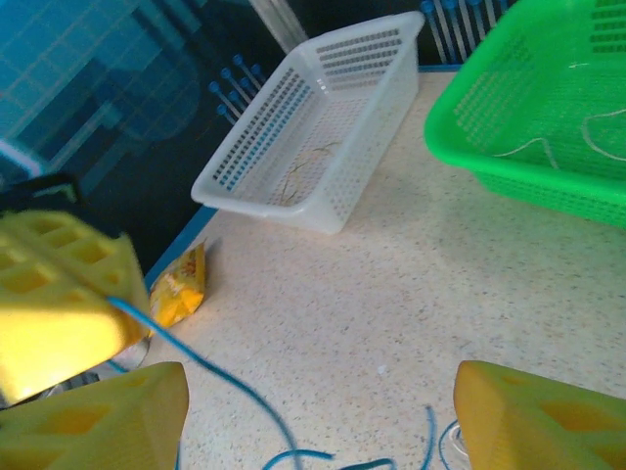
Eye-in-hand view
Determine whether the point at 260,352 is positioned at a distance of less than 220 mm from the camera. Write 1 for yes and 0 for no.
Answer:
0
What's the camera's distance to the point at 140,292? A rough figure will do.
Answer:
124 mm
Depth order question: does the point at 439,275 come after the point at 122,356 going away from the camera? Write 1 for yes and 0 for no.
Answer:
0
